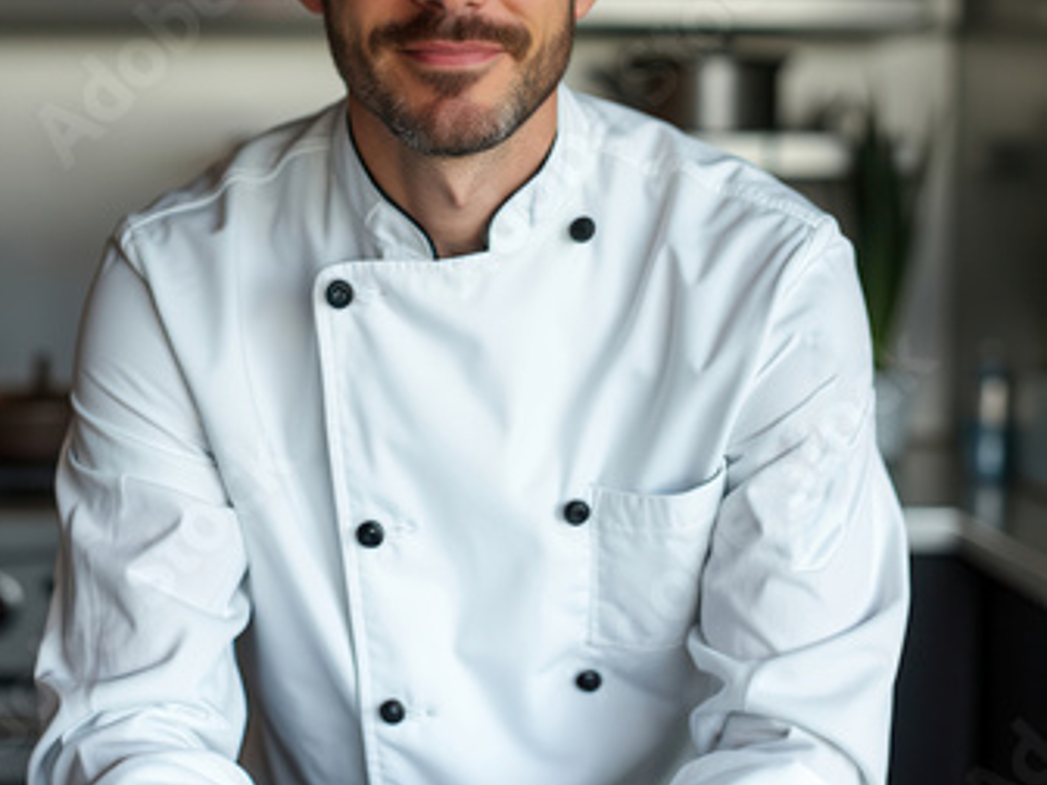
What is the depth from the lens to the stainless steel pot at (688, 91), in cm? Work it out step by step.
Edges: (596, 87), (778, 91)
Actual size across the view: about 26.1 cm
Size in the image = sqrt((778 - 596)^2 + (91 - 87)^2) = 182 px
Focal length: about 1750 px
Depth = focal length * actual size / size in the image = 1750 * 26.1 / 182 = 251.0 cm
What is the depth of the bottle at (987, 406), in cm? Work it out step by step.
Edges: (992, 344), (989, 485)
Actual size across the view: about 19.3 cm
Size in the image = sqrt((992 - 989)^2 + (485 - 344)^2) = 141 px
Depth = focal length * actual size / size in the image = 1750 * 19.3 / 141 = 239.5 cm
